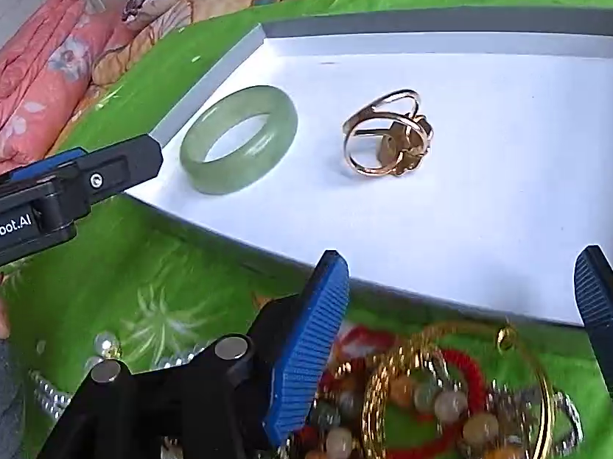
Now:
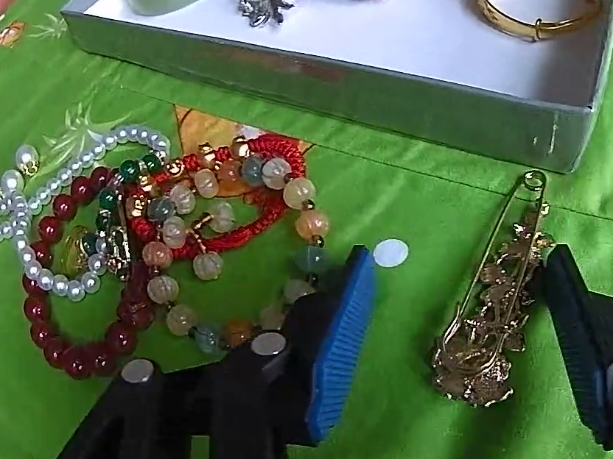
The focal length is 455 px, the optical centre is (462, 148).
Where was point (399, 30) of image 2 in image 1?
[476, 194]
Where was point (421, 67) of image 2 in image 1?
[508, 238]
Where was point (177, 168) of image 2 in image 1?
hidden
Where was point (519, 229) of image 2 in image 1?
out of view
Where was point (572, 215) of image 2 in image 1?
out of view
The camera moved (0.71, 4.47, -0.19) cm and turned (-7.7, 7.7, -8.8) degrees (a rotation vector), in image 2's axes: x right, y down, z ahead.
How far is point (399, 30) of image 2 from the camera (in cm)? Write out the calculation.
Match in image 1: (476, 194)
Lens distortion: small
Without the rotation = (476, 194) rotated by (7.7, -7.7, 8.8) degrees = (412, 130)
Parallax in y = 130 − 30 = 100 px
Pixels from centre = 130 − 148 = -18 px
Depth = (focal length × move down − pixels from centre × move ahead) ÷ parallax = (455 × 4.47 − (-18) × (-0.19)) ÷ 100 = (2033.85 − 3.42) ÷ 100 = 2030.43 ÷ 100 = 20.3 cm
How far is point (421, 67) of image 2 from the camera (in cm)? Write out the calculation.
Match in image 1: (508, 238)
Lens distortion: small
Without the rotation = (508, 238) rotated by (7.7, -7.7, 8.8) degrees = (437, 177)
Parallax in y = 177 − 67 = 110 px
Pixels from centre = 177 − 148 = 29 px
Depth = (focal length × move down − pixels from centre × move ahead) ÷ parallax = (455 × 4.47 − 29 × (-0.19)) ÷ 110 = (2033.85 − (-5.51)) ÷ 110 = 2039.36 ÷ 110 = 18.5 cm
